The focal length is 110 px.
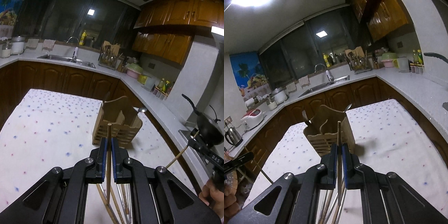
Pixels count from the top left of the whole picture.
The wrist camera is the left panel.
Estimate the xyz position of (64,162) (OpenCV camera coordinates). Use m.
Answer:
(-0.141, 0.151, 0.268)

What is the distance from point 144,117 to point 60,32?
1.899 meters

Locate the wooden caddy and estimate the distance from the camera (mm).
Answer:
(117, 131), 351 mm

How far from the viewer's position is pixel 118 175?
62 millimetres

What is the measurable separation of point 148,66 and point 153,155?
1672mm

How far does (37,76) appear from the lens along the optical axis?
104.5 centimetres

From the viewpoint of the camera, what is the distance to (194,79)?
0.703 metres

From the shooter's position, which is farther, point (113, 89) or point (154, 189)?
point (113, 89)

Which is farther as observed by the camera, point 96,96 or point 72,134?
point 96,96

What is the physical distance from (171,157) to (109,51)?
1.561 m

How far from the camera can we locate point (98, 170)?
0.215 ft

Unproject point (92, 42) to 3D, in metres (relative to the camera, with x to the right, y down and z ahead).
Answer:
(-0.324, -1.169, 1.499)

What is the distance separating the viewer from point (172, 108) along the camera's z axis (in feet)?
3.006

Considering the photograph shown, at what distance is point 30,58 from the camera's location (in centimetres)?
91.5

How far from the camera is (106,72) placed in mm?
1286

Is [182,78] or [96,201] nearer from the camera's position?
[96,201]

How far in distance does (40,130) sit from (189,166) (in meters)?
0.703

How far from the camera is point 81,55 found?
5.004 ft
